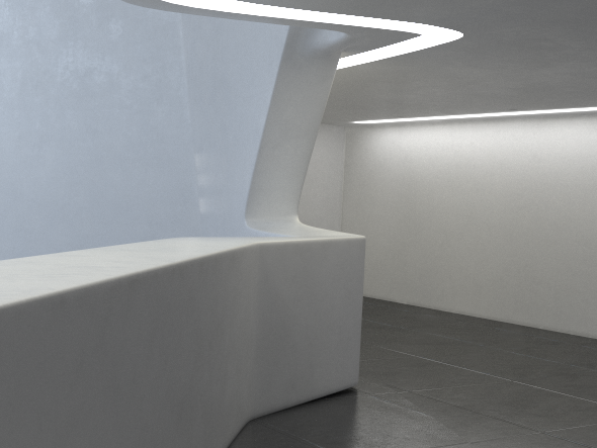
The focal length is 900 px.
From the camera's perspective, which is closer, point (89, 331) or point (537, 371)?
point (89, 331)

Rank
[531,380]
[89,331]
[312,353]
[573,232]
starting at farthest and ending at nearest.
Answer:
1. [573,232]
2. [531,380]
3. [312,353]
4. [89,331]

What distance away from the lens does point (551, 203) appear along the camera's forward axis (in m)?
16.3

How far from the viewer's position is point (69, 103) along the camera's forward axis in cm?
1523

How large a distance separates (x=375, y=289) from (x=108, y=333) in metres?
15.9

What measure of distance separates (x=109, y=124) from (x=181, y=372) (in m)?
9.69

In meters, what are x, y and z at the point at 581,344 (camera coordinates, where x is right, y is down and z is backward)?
(4.56, 1.94, -14.80)

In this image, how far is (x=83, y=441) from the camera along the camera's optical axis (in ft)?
13.3

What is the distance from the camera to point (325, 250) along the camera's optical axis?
9469 mm

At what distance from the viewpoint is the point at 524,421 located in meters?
9.18

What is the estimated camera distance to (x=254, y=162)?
11.6 metres

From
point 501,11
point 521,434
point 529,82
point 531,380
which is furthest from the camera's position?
point 529,82

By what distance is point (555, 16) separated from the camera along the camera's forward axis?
817 cm

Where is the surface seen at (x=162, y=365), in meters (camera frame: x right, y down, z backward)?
(-0.81, 0.84, -5.32)

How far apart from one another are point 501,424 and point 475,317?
8.77 metres

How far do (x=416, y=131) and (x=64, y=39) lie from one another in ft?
25.1

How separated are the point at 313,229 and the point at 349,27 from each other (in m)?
3.19

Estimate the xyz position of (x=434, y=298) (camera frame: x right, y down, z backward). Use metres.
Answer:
(2.77, 1.52, -18.54)

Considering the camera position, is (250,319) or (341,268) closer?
(250,319)

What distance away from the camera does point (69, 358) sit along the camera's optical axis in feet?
12.5

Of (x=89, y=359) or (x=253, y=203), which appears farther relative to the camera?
(x=253, y=203)

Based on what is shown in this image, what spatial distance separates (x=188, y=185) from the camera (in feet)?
46.2

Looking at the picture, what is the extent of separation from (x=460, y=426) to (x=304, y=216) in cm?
1178
